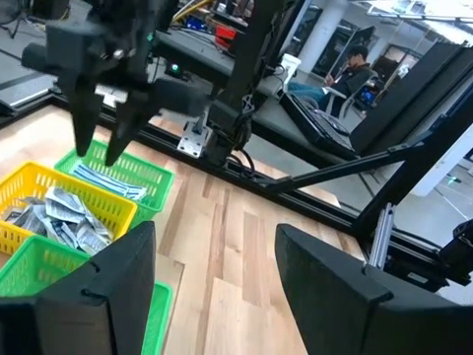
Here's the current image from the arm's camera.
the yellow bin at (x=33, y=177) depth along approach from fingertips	0.29 m
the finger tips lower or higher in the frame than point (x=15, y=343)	higher
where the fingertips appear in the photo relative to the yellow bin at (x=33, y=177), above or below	below
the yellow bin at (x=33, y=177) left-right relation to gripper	left
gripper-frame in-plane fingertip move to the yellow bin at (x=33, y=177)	left: 0.21 m / down: 0.08 m
